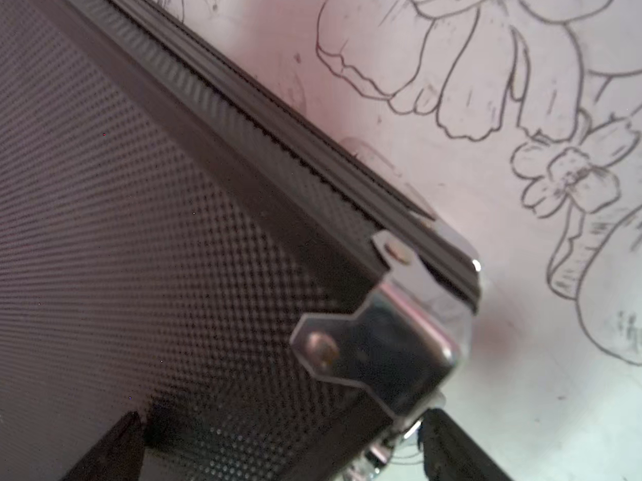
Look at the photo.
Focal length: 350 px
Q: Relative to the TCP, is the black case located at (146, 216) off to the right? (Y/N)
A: N
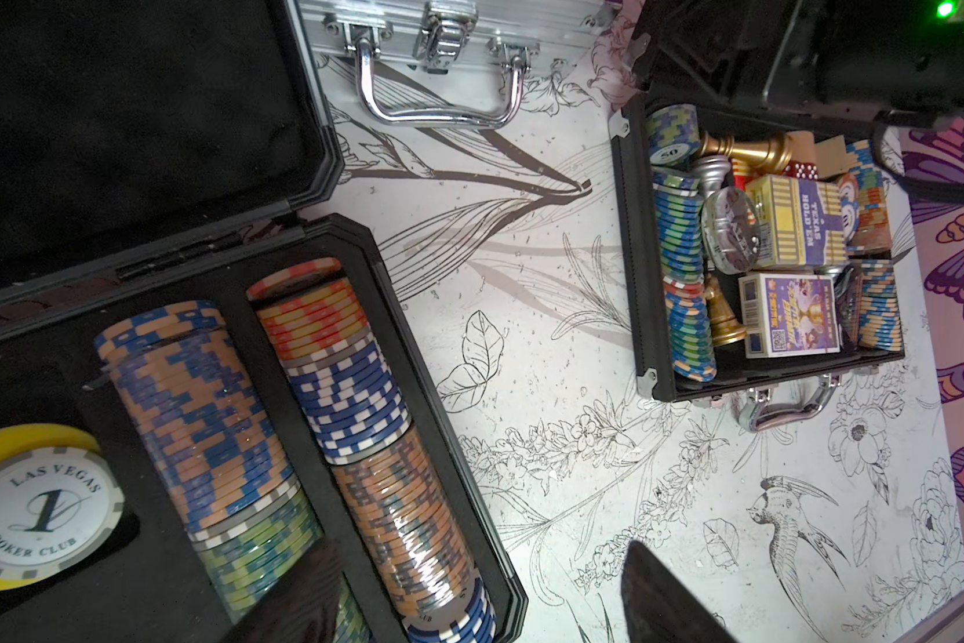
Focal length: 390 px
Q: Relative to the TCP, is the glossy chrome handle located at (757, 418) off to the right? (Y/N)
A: Y
